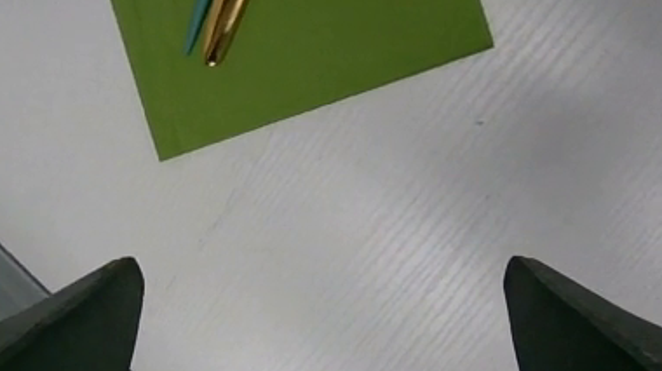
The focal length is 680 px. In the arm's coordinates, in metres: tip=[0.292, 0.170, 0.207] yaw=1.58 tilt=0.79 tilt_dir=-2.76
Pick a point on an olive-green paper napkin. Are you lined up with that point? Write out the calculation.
Olive-green paper napkin: pixel (363, 4)
Going straight down, the gripper lands at: (467, 172)
Gap right in the picture ≈ -0.052 m
Gap up in the picture ≈ 0.081 m
Picture right, in the arm's axes = (cos(yaw), sin(yaw)) = (cos(1.58), sin(1.58)) = (-0.009, 1.000)
Picture up, in the arm's axes = (-sin(yaw), cos(yaw)) = (-1.000, -0.009)
Move = gap right × picture right + gap up × picture up = -0.052 × (-0.009, 1.000) + 0.081 × (-1.000, -0.009) = (-0.081, -0.053) m
New position = tip + move = (0.292, 0.170) + (-0.081, -0.053) = (0.211, 0.117) m
Length of the move = √((-0.081)² + (-0.053)²) = 0.097 m
Lined up (within 0.02 m)? 0.097 ≥ 0.02, so no
